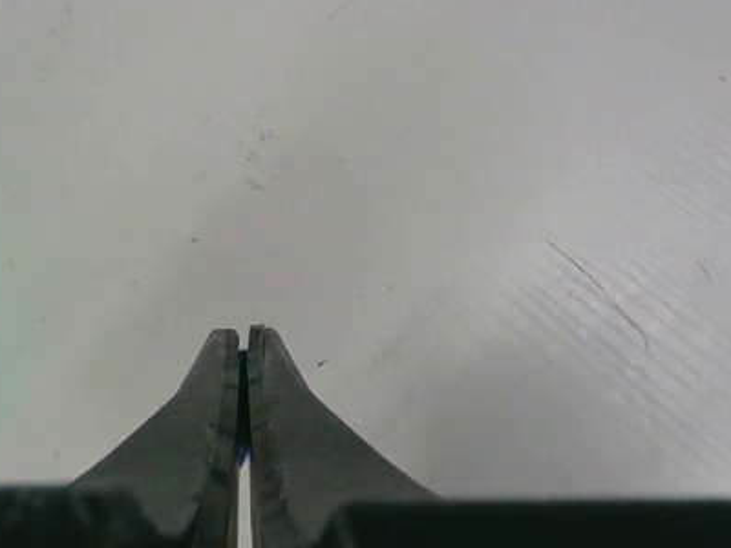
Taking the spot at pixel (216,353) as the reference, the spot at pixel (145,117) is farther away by 0.20 m.
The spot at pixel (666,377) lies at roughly 0.27 m from the camera.
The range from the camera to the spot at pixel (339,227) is 0.30 m.
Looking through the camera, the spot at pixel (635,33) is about 0.28 m away.
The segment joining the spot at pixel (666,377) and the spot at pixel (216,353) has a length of 0.18 m.
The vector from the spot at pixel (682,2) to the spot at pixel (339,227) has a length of 0.14 m.
